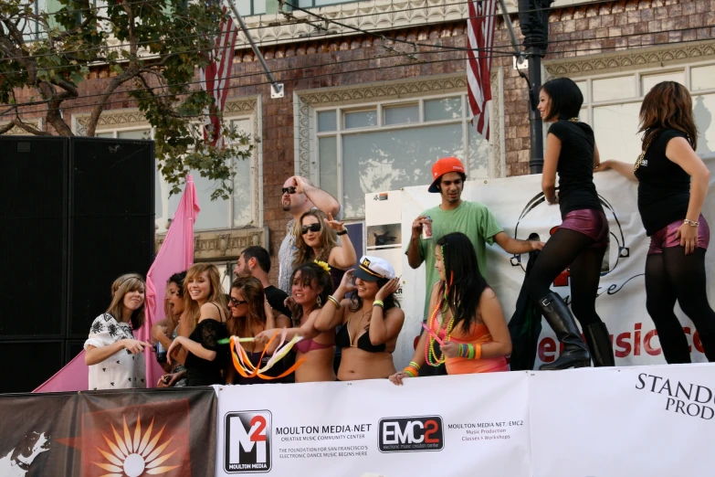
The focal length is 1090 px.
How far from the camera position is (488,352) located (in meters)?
6.52

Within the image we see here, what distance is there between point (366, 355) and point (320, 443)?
66cm

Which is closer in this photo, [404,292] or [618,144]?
[404,292]

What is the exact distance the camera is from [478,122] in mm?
16328

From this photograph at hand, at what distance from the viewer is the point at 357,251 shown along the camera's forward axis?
44.5 feet

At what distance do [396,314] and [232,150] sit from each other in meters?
10.2

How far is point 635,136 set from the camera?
705 inches

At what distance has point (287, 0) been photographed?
65.3ft

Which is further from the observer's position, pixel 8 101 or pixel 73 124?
pixel 73 124

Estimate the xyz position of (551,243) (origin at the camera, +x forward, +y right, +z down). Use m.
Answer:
(6.67, 1.18, 0.03)

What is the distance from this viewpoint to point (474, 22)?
15.8 meters

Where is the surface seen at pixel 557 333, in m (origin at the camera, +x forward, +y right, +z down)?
(6.55, 1.20, 0.57)

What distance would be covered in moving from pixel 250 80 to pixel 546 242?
1380cm

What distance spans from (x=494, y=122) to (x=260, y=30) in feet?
15.3

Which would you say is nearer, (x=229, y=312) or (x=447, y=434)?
(x=447, y=434)

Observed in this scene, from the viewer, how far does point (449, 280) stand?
266 inches

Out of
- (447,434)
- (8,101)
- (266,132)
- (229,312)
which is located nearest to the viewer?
(447,434)

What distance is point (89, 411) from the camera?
23.7ft

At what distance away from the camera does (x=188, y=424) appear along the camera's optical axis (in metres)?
6.96

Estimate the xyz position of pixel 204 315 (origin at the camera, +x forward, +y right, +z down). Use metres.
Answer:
(7.57, -1.06, 0.53)

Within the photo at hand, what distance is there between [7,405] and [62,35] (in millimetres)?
9374

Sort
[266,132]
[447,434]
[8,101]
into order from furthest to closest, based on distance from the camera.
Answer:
[266,132] > [8,101] > [447,434]

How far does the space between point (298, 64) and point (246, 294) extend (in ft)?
41.8
